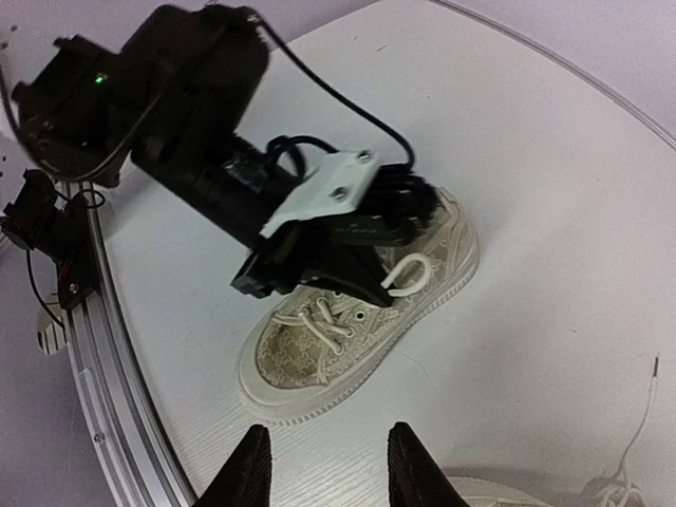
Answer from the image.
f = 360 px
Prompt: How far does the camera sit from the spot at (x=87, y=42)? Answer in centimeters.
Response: ~16.4 centimeters

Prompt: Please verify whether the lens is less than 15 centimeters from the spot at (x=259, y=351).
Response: no

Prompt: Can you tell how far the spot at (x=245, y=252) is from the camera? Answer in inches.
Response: ~15.2 inches

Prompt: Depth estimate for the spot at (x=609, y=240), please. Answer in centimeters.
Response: ~30.3 centimeters

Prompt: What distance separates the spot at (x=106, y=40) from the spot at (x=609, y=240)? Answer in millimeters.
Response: ~716 millimeters

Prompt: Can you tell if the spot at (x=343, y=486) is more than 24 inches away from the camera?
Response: no

